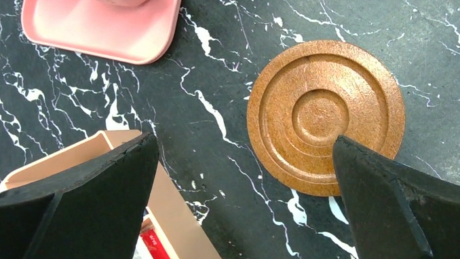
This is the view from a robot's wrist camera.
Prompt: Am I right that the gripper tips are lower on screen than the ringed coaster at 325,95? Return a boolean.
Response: True.

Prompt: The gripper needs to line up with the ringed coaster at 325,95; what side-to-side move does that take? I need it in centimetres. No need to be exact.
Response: Right by 6 centimetres.

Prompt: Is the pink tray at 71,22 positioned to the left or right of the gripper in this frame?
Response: Left.

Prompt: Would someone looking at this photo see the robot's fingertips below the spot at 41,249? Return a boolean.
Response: False.

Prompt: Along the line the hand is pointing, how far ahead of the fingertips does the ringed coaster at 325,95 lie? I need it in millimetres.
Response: Approx. 57 millimetres.

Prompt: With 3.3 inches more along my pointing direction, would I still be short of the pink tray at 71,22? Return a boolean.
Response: True

